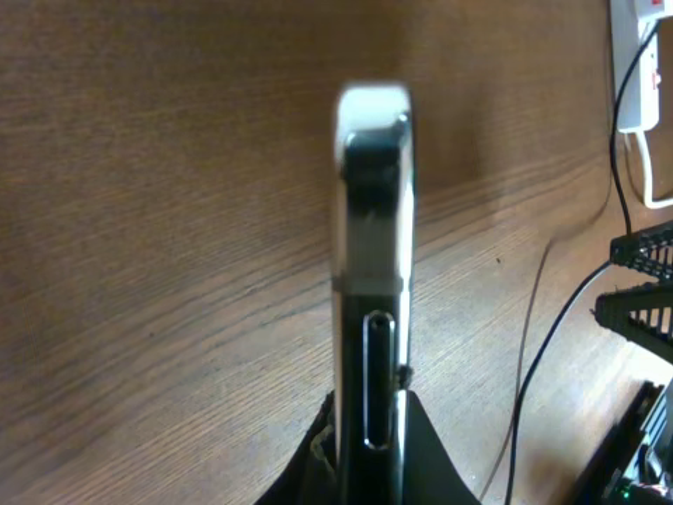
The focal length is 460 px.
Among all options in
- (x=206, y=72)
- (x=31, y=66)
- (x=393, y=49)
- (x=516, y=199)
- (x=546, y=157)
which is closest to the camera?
(x=31, y=66)

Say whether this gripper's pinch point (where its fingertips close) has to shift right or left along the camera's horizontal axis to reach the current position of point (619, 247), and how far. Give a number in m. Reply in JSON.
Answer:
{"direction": "right", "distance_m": 0.184}

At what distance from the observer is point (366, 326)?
0.212ft

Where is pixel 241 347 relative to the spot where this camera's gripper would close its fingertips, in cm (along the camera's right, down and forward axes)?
(-4.9, 0.7, 10.8)

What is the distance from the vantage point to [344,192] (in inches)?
2.40

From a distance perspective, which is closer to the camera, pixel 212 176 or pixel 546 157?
pixel 212 176

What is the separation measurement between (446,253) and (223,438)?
6.54 inches

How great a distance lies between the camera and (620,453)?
47.8cm

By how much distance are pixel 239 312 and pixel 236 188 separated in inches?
2.08

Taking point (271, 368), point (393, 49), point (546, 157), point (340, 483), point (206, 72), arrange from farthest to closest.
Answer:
point (546, 157) > point (393, 49) > point (271, 368) > point (206, 72) > point (340, 483)

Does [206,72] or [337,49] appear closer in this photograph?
[206,72]

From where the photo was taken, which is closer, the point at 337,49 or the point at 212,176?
the point at 212,176

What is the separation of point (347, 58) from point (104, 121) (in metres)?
0.118

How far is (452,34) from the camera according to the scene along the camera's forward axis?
0.908ft

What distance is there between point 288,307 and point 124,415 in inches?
3.04

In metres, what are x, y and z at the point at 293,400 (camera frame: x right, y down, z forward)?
(-0.020, 0.071, 0.221)

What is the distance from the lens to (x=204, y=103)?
0.187 metres

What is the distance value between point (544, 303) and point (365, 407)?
0.351 m

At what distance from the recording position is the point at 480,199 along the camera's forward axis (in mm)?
305

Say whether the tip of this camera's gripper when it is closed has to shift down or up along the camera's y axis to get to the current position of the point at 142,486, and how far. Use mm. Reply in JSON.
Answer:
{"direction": "down", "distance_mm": 56}

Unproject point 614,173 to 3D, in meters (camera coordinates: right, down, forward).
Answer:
(0.291, -0.083, 0.448)

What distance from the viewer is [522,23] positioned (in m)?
0.324

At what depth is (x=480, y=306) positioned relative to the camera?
31.3 cm

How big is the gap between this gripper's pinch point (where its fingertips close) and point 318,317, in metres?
0.134

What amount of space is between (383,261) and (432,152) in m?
0.225

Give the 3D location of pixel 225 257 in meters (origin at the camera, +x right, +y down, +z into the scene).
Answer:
(-0.046, 0.002, 0.196)

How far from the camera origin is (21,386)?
156 mm
